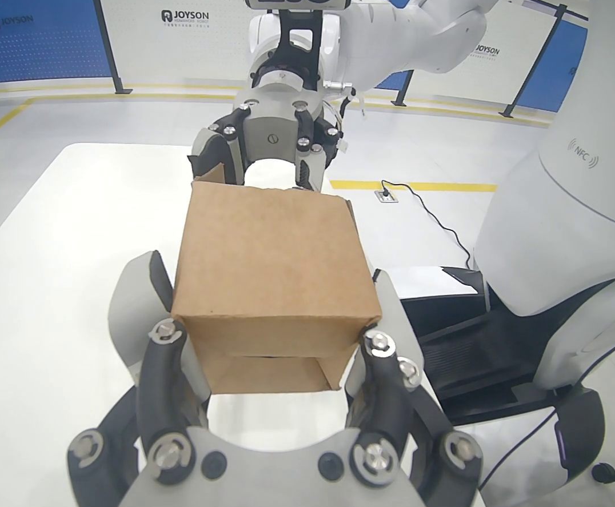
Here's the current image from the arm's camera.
Prompt: Of the surface at (x=48, y=89) and the surface at (x=222, y=222), which sits deeper in the scene?
A) the surface at (x=48, y=89)
B) the surface at (x=222, y=222)
Response: A

Prompt: what depth is the surface at (x=363, y=131) at
A) 4.550 metres
B) 1.459 metres
C) 8.037 metres
D) 2.576 metres
Response: D

Prompt: How much distance separates the camera from the surface at (x=275, y=72)?
A) 0.025 metres
B) 0.237 metres
C) 0.112 metres
D) 0.053 metres
Response: B

Prompt: Measure how far the surface at (x=222, y=222) and the surface at (x=359, y=143) are from each other.
A) 7.038 metres
B) 11.878 metres
C) 4.170 metres
D) 2.471 metres
Response: D

Prompt: Guess how far the surface at (x=136, y=251) is from the lens.
A) 0.387 metres
B) 0.263 metres
Response: A

Prompt: Estimate the real-world distance between the surface at (x=20, y=276) and the surface at (x=48, y=89).
A) 15.335 metres
B) 3.376 metres
C) 32.682 metres
D) 7.196 metres
Response: B

Prompt: Report the depth value at the surface at (x=359, y=143).
A) 2.372 metres
B) 4.605 metres
Response: A

